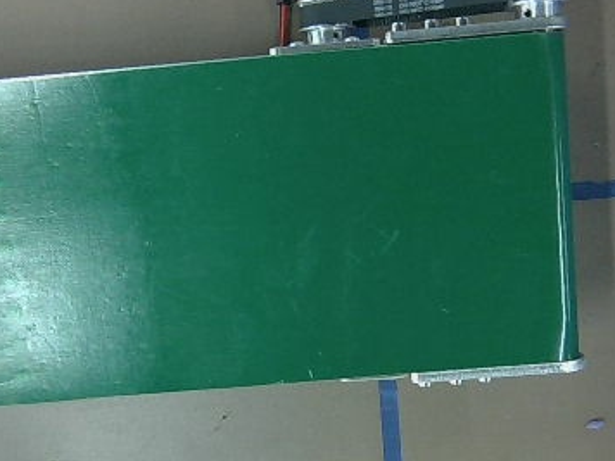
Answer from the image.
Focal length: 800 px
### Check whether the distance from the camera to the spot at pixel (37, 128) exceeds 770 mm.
nope

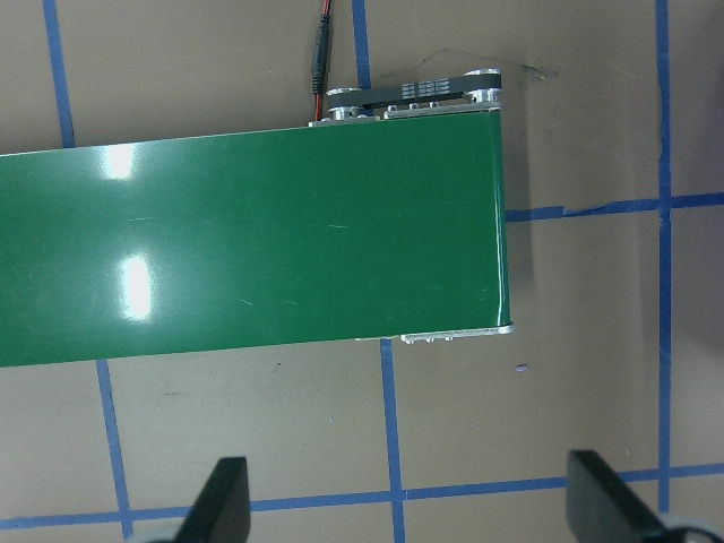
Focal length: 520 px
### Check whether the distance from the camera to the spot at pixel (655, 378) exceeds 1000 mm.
nope

